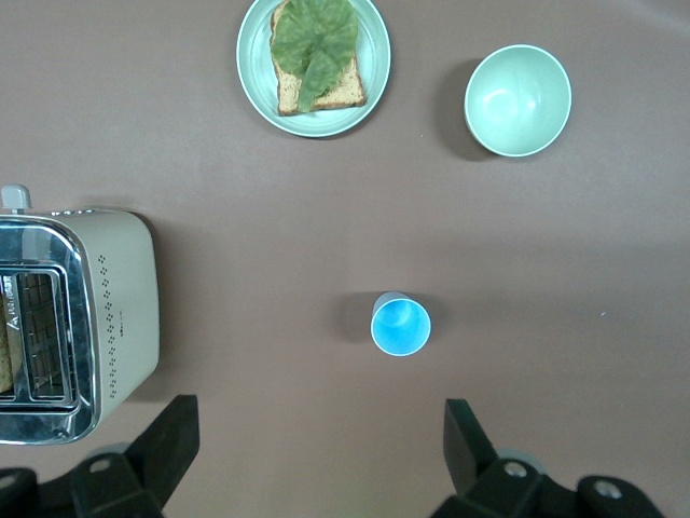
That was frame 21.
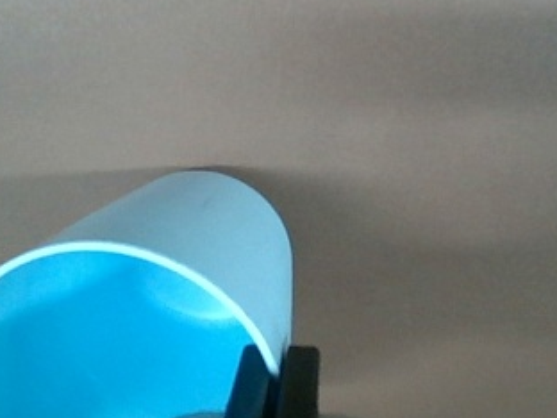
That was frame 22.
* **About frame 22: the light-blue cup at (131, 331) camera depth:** 22.9 centimetres
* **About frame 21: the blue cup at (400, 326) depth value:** 60.6 centimetres
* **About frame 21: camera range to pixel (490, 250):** 60.8 centimetres
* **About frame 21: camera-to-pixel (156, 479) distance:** 11.9 centimetres
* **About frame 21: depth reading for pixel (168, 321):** 61.9 centimetres
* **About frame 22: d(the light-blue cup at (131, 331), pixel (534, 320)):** 13.9 centimetres
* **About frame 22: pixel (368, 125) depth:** 22.2 centimetres
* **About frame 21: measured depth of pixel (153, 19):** 54.9 centimetres
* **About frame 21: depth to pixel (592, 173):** 59.1 centimetres
